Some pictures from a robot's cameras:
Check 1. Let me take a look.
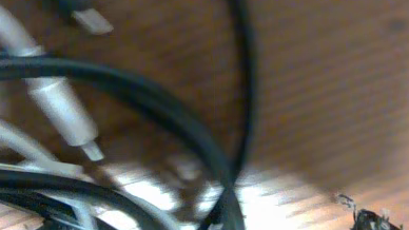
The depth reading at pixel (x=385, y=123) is 106 mm.
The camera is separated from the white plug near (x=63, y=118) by 97 mm.
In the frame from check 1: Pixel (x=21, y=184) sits 89 mm from the camera.
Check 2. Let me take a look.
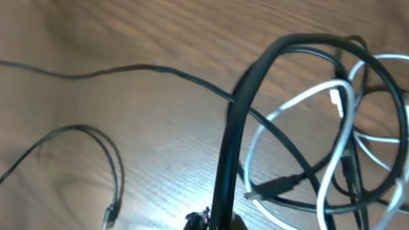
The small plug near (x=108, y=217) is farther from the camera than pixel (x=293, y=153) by 71 mm.
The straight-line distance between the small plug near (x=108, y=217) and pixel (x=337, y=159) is 290 mm.
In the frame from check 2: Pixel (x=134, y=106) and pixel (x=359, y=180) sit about 271 mm from each other.
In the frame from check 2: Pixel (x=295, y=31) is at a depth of 368 mm.
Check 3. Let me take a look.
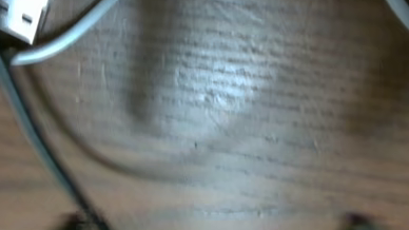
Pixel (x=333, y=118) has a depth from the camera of 103 mm.
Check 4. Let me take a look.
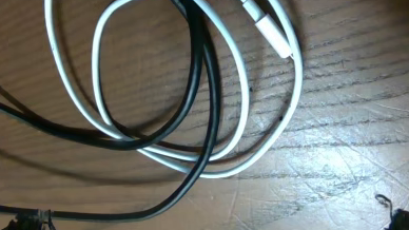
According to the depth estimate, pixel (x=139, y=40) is 148 mm from the camera.
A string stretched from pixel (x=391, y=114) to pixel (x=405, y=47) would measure 26 mm.
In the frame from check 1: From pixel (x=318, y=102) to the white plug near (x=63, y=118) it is 74 mm.
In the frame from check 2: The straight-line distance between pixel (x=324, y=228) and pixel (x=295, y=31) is 212 mm.
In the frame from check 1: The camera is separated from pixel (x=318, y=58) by 99 mm.
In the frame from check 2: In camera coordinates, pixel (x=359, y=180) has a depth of 343 mm.
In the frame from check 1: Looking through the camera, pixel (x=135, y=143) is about 100 mm away.
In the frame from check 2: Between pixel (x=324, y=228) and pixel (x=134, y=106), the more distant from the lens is pixel (x=134, y=106).
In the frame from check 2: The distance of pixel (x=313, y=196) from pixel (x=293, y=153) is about 50 mm.
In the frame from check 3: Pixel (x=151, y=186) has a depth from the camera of 135 mm.
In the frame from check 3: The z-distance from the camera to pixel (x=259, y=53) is 92 mm.
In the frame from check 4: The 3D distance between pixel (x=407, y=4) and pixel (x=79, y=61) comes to 136 mm.
